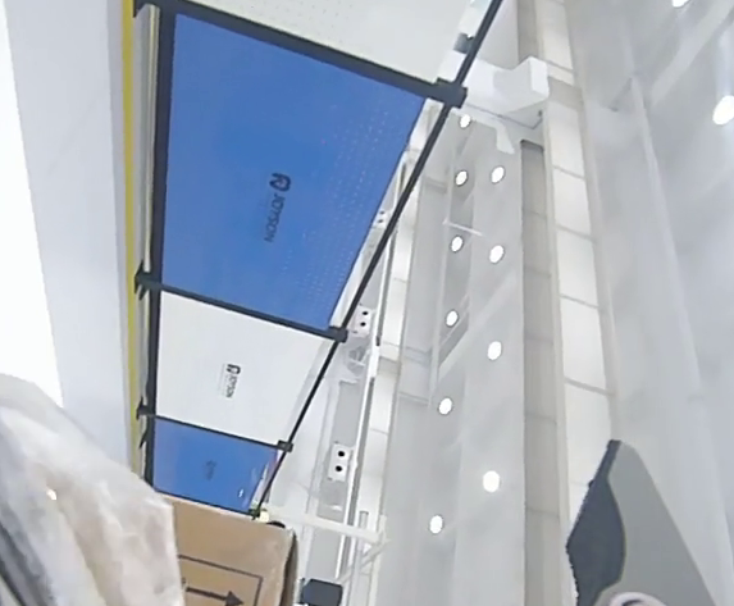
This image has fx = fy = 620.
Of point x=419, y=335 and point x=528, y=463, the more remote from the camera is point x=419, y=335.
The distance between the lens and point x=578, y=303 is 35.3 ft.
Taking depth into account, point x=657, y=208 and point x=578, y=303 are 6.1 ft apart.
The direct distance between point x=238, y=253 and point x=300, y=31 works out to 3.7 ft.
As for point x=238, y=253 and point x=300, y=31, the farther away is point x=238, y=253.
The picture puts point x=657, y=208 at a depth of 34.5 ft.
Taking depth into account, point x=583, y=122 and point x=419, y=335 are 17.0 ft apart.
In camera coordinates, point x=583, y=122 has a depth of 41.4 ft.
